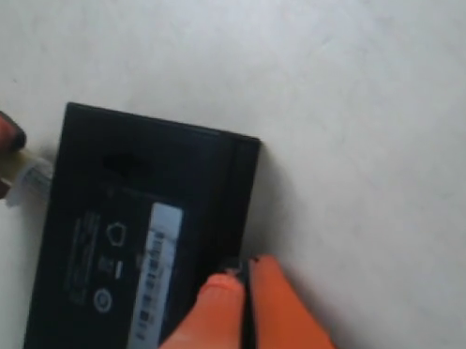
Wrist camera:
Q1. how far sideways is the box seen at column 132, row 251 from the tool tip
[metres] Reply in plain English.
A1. The side-to-side move that centers the gripper on the box is 0.029 m to the left.

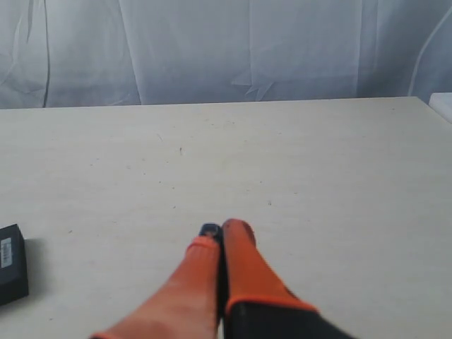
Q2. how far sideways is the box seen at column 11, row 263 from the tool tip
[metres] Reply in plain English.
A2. The side-to-side move that centers the gripper on the box is 0.191 m to the left.

